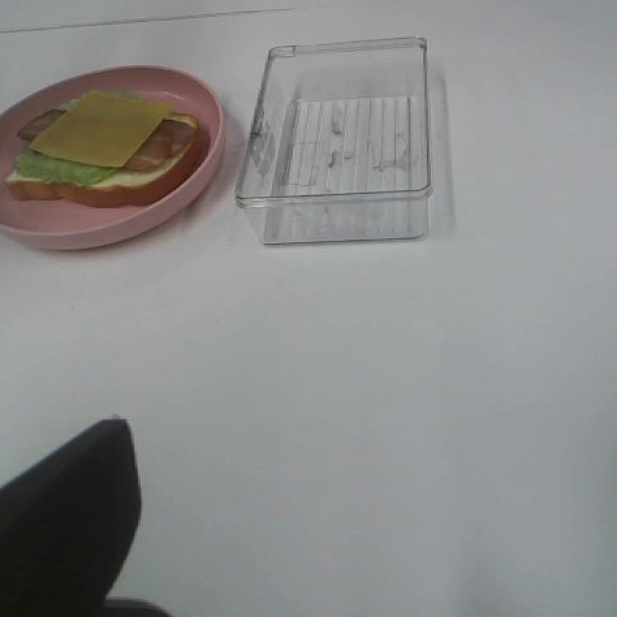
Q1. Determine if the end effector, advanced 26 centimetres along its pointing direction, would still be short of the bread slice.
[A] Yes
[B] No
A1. [A] Yes

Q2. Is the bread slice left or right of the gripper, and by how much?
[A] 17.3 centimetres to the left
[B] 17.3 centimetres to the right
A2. [A] 17.3 centimetres to the left

